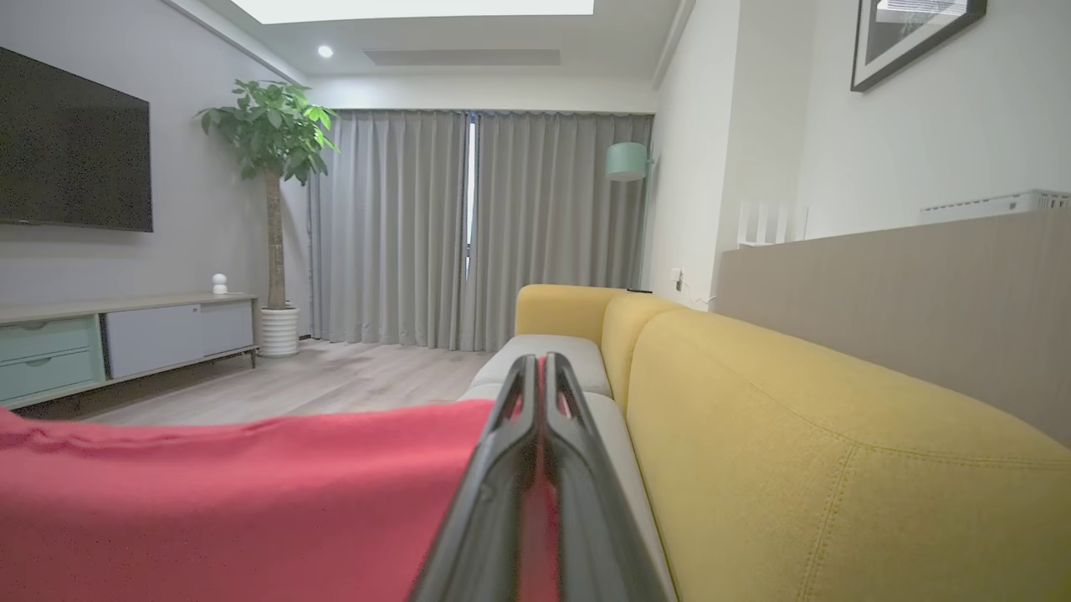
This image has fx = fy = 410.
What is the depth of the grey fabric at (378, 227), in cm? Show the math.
Physical size ~ 140.3 cm
Edges: (311, 225), (464, 230)
Size in the image = sqrt((464 - 311)**2 + (230 - 225)**2) = 153 px
Distance from the camera = focal length * physical size / size in the image = 410 * 140.3 / 153 = 376.0 cm
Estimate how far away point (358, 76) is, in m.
3.39
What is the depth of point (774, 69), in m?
1.42
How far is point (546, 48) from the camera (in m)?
2.90
